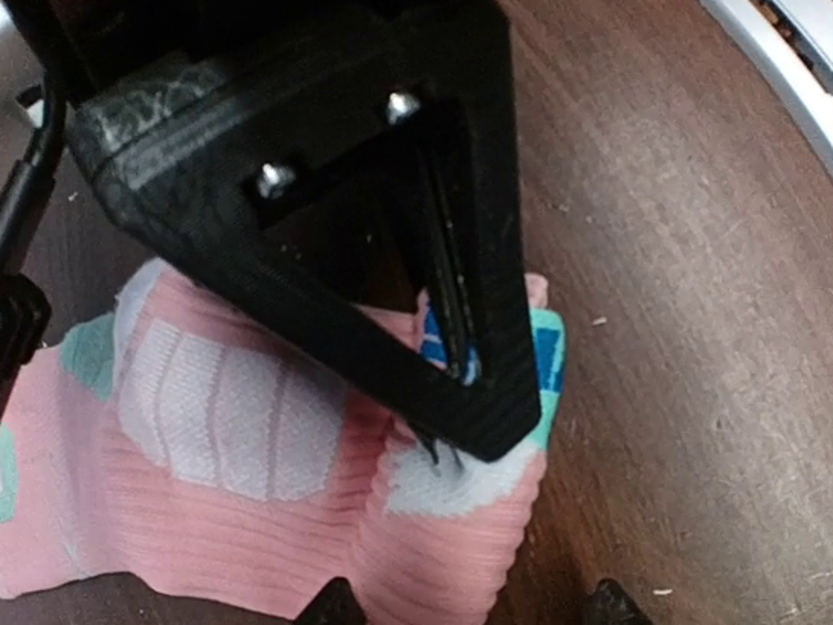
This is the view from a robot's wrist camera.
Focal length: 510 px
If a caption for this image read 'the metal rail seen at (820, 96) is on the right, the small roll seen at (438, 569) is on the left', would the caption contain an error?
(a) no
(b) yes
a

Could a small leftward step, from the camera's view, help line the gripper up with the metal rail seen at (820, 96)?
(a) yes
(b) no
b

